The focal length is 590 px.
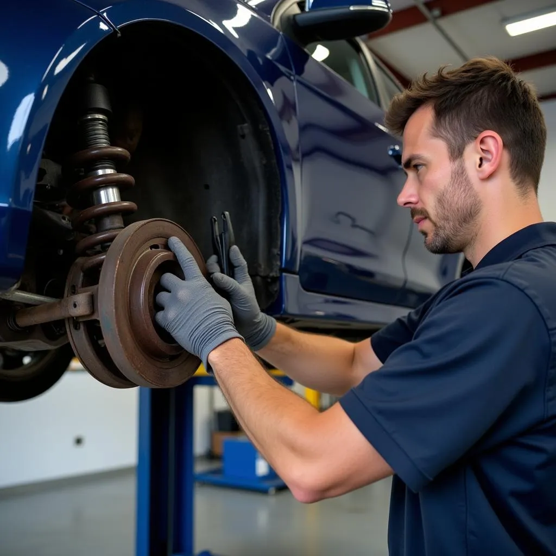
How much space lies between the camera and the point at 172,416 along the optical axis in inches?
87.4

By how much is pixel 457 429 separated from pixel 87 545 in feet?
8.67

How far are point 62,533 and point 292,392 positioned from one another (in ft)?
8.71

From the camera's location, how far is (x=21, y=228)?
2.44ft

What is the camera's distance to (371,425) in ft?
2.52

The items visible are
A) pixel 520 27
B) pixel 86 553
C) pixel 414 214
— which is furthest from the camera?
pixel 520 27

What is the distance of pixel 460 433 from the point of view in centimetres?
75

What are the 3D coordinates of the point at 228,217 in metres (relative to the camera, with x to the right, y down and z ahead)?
(-0.09, -0.11, 1.08)

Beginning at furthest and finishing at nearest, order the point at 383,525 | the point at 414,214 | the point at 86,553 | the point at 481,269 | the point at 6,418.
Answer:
the point at 6,418
the point at 383,525
the point at 86,553
the point at 414,214
the point at 481,269

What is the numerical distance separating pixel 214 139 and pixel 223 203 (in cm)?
13

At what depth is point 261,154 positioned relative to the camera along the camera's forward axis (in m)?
1.23

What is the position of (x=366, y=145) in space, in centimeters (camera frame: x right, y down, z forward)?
(23, -35, 157)

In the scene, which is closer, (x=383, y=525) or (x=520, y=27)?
(x=383, y=525)

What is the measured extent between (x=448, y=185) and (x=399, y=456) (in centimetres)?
48

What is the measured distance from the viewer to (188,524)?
220cm

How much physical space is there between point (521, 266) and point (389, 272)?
801mm

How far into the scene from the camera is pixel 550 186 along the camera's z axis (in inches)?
231

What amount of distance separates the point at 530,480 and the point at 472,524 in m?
0.10

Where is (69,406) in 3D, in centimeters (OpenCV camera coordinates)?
(-154, 95, 439)

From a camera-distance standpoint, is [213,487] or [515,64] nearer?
[213,487]

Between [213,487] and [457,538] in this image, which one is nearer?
[457,538]

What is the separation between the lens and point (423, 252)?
6.32 ft

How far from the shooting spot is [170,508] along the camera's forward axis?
2.20 metres
